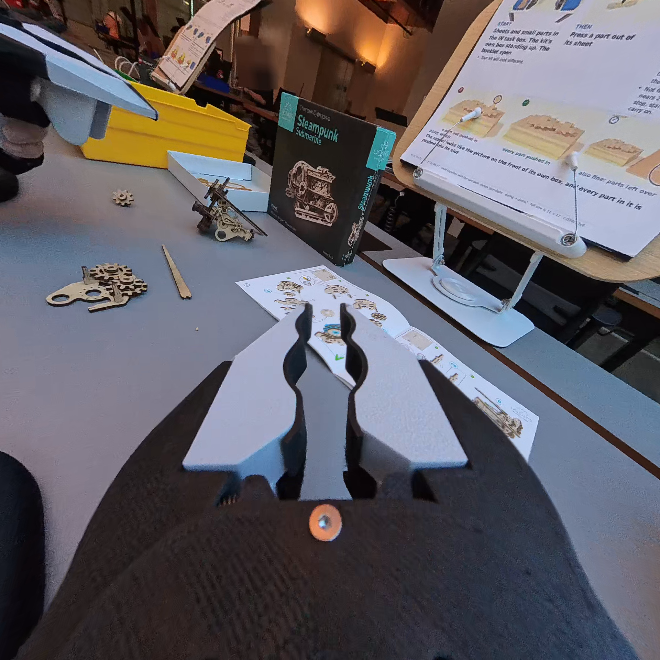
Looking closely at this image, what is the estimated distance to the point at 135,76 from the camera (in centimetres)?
121.7

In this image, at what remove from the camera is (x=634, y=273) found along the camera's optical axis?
0.249 meters

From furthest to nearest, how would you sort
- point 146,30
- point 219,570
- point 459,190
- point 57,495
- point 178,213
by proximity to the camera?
point 146,30
point 178,213
point 459,190
point 57,495
point 219,570

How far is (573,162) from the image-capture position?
269 millimetres

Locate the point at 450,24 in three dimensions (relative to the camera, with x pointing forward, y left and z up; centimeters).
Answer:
(372.1, -162.4, 410.9)

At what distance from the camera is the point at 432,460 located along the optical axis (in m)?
0.064

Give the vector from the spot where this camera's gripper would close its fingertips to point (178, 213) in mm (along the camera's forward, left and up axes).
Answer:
(238, 213, 151)

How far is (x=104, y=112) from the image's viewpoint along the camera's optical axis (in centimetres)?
24.2

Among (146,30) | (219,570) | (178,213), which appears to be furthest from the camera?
(146,30)

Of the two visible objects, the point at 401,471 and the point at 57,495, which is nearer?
the point at 401,471

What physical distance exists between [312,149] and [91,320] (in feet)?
1.092

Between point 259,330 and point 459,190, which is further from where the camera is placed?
point 459,190

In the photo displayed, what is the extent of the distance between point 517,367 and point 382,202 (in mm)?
2039

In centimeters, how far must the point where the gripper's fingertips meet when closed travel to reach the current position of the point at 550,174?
30.6

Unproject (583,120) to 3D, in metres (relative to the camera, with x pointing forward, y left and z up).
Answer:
(0.276, -0.253, 0.209)

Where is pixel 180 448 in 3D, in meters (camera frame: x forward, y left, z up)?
(0.067, 0.036, -0.029)

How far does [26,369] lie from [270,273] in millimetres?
224

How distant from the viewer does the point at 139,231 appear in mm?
325

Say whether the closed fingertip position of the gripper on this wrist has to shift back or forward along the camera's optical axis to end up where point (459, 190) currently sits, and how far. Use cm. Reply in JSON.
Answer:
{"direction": "forward", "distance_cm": 17.1}

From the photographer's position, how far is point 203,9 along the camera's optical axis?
1040 millimetres

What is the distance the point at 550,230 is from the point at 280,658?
0.350 m

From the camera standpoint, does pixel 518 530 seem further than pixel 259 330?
No

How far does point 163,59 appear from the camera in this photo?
1084 mm

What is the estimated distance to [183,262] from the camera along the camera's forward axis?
30.2 centimetres

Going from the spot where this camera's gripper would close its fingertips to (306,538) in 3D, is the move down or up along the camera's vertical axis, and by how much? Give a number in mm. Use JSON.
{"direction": "down", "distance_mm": 49}

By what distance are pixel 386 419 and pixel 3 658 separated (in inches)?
5.49

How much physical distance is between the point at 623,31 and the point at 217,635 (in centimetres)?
49.0
